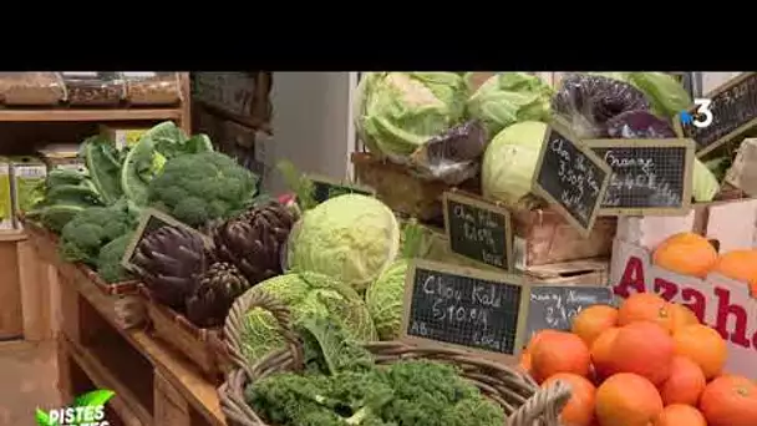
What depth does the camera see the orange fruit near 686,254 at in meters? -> 2.02 m
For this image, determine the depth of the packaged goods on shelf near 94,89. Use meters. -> 3.82 m
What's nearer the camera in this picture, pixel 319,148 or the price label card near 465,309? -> the price label card near 465,309
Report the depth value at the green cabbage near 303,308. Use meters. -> 1.98 m
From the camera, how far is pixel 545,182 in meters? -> 2.05 m
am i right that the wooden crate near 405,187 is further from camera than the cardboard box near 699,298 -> yes
